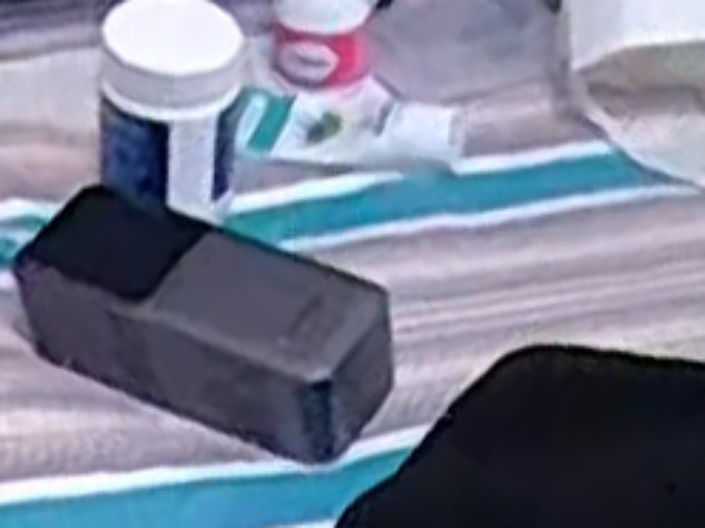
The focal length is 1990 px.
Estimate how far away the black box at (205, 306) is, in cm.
73.6
